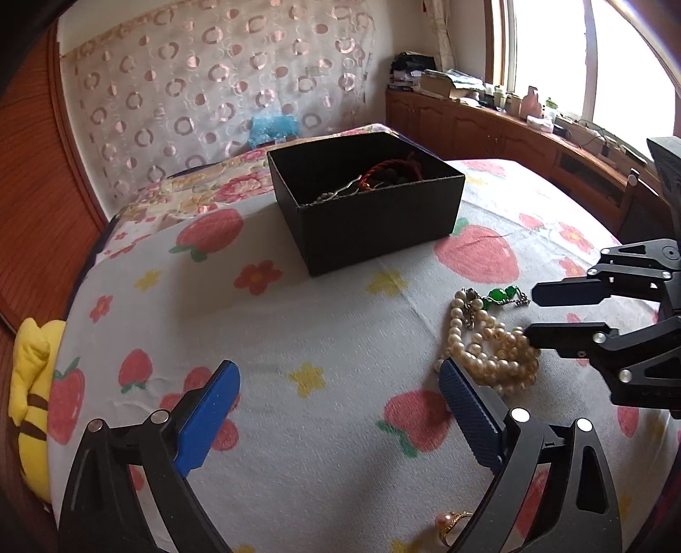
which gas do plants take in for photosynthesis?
carbon dioxide
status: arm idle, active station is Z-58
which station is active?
The active station is Z-58.
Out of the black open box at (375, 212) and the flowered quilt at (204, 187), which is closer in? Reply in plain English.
Between the black open box at (375, 212) and the flowered quilt at (204, 187), the one closer to the camera is the black open box.
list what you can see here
An open black box, pearl strands, green beads, a ring, a printed cloth, two grippers, something yellow and plush, a circle-patterned curtain, wooden cabinets and a window.
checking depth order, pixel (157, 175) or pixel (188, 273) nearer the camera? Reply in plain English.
In the depth comparison of pixel (157, 175) and pixel (188, 273), the closer one is pixel (188, 273).
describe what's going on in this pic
Two black robot grippers reach over a strawberry-print cloth with jewelry lying on it and an open black box behind.
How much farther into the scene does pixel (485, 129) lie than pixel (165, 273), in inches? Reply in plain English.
The extra depth of pixel (485, 129) over pixel (165, 273) is 36.4 inches.
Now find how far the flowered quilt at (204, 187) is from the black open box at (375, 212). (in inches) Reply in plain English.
The 3D distance between the black open box at (375, 212) and the flowered quilt at (204, 187) comes to 44.2 inches.
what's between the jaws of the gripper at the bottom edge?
nothing, it's open
